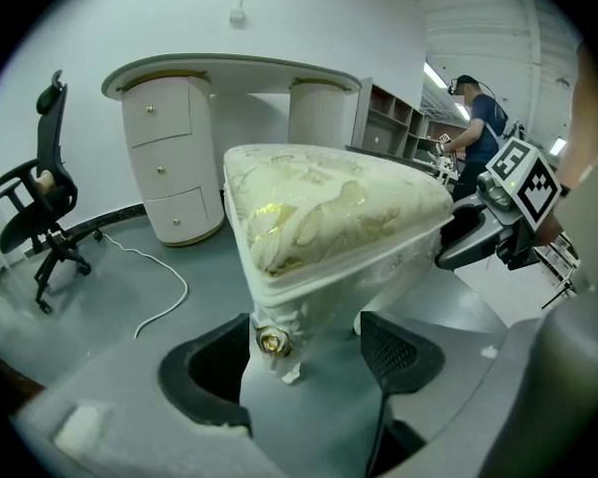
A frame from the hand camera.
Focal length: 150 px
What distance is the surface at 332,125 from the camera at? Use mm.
1162
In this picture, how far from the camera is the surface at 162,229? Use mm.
604
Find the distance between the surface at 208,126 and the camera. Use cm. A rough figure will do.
56
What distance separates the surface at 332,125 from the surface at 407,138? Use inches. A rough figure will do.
43
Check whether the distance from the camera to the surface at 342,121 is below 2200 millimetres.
Yes.
